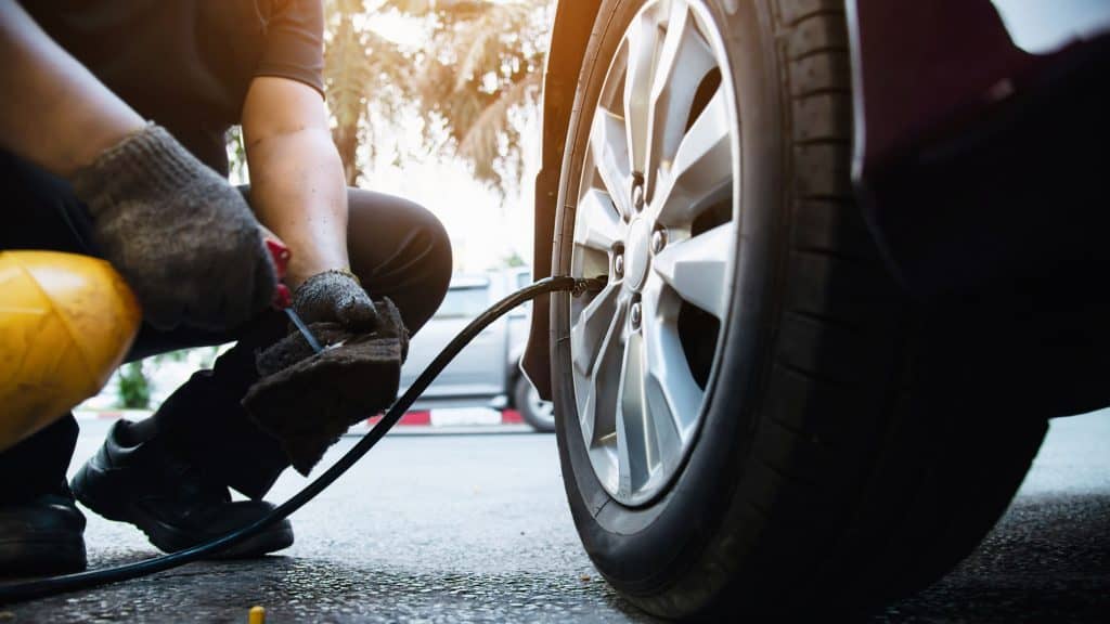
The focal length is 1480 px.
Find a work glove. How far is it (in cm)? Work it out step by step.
Position in the image: (178, 233)
Endpoints: (104, 151), (248, 317)
Size in the image = sqrt((248 - 104)^2 + (317 - 151)^2) = 220 px
Real size: about 18.2 cm
Distance from the camera = focal length * real size / size in the image = 1480 * 18.2 / 220 = 122.4 cm
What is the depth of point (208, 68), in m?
1.603
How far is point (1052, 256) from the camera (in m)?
1.025
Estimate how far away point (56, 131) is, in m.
1.226
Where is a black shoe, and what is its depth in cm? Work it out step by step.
Position in the image: (170, 498)
Endpoints: (84, 465), (289, 545)
Size in the image = sqrt((289 - 84)^2 + (545 - 465)^2) = 220 px
Real size: about 25.2 cm
Distance from the camera = focal length * real size / size in the image = 1480 * 25.2 / 220 = 169.5 cm
